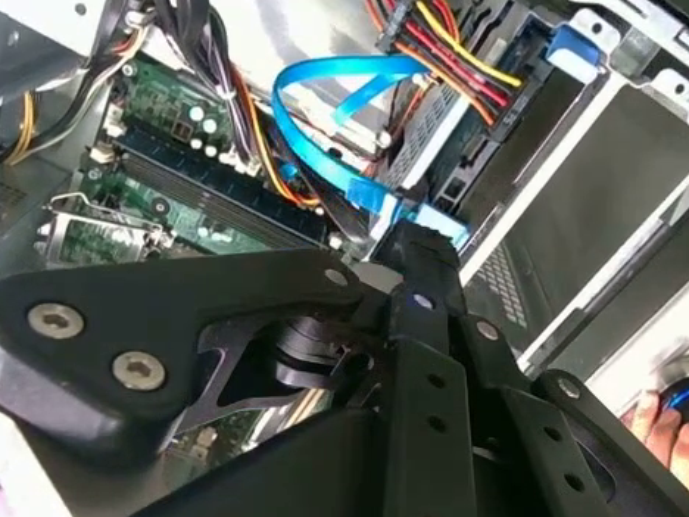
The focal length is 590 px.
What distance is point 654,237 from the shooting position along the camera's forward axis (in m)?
0.20

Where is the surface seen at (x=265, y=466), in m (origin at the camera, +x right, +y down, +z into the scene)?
(-0.010, 0.025, 0.070)

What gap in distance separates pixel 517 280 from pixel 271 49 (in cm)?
19.3

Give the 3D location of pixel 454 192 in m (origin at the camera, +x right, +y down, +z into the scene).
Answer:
(0.041, -0.025, 0.219)

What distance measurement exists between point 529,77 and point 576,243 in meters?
0.12

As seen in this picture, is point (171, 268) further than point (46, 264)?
No

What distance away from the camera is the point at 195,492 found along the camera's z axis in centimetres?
6.4

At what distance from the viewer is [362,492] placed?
0.232 feet

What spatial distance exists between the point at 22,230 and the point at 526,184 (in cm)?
28.1

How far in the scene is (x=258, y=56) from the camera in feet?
1.15

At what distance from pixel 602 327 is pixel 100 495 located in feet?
0.66

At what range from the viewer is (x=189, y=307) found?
87 millimetres

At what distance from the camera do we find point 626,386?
18.00 inches

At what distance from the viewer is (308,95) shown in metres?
0.30

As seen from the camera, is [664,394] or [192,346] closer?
[192,346]

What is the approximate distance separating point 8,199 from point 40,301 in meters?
0.31

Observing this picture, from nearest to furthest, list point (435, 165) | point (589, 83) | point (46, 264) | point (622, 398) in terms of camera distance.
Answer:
1. point (589, 83)
2. point (435, 165)
3. point (46, 264)
4. point (622, 398)

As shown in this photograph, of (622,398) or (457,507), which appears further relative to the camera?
(622,398)

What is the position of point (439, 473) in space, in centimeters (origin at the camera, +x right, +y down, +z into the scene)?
(1.2, 2.7, 7.1)

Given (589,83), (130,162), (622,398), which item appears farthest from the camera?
(622,398)

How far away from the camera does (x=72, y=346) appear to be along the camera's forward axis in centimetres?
7.1

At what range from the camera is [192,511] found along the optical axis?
0.199ft

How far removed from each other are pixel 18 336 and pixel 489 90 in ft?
0.55
